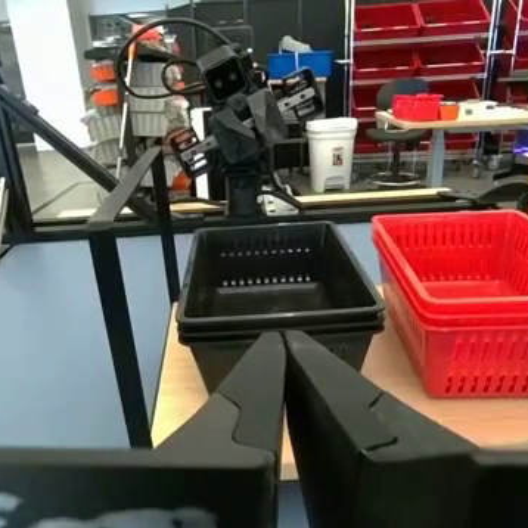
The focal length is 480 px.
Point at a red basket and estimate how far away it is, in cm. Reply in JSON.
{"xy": [390, 21], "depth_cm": 396.7}
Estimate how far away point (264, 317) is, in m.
0.252
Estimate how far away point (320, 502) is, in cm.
7.5
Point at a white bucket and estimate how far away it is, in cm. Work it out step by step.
Position in the image: (331, 133)
Edges: (310, 155), (351, 155)
Apparent span = 351 - 310 = 41 px
Actual span ≈ 34.3 cm
Distance = focal length × actual span / apparent span = 480 × 34.3 / 41 = 401.6 cm
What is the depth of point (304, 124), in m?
0.571
